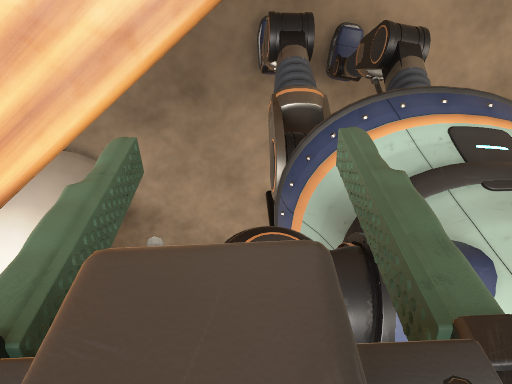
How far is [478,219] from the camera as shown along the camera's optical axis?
34.5 cm

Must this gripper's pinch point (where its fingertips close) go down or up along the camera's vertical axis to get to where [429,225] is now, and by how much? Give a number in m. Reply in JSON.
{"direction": "down", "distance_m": 0.026}

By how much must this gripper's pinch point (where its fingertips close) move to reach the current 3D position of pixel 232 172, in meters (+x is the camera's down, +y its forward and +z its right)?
(-0.062, 1.481, -0.089)

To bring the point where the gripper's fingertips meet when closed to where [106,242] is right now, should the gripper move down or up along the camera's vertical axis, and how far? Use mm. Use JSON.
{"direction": "down", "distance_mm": 33}

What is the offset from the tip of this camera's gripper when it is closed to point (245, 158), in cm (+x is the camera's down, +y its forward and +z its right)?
(-11.7, 145.0, -3.5)

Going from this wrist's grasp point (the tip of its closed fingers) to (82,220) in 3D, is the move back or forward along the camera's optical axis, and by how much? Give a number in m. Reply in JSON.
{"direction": "back", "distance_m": 0.054}

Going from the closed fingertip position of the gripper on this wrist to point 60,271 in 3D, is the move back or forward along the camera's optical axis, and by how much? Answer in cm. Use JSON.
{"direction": "back", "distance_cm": 7.2}

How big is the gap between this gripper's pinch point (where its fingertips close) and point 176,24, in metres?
0.24

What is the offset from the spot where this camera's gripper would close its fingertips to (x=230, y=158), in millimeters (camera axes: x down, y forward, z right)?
(-117, 1447, -95)

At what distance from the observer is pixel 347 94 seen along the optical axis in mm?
1496

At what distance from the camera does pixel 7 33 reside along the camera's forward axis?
352mm

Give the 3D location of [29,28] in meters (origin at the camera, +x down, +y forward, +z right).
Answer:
(-0.142, 0.351, -0.197)

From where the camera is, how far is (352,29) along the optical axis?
133.1 centimetres

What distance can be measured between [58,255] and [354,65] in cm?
117.6

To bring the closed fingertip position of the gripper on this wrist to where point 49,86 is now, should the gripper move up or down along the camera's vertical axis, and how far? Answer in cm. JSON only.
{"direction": "up", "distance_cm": 8.2}

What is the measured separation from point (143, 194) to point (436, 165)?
1.44 m

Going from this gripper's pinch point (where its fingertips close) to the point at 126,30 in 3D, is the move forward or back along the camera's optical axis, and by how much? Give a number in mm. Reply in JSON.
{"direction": "forward", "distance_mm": 188}

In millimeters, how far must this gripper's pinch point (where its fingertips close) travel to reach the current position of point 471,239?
256

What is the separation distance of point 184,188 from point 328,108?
1.01m

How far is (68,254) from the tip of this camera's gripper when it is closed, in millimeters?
84
